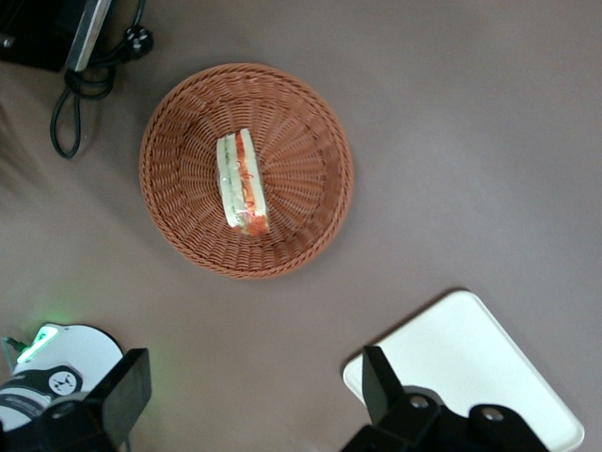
Question: Point to a sandwich, then give the depth in cm. (Use "not visible" if it's out of view.)
Answer: (241, 183), 46 centimeters

Question: Tell me the distance between the surface at (365, 314) and the tray at (489, 359). (Use "not visible" if it's out of view.)
Answer: about 22 centimeters

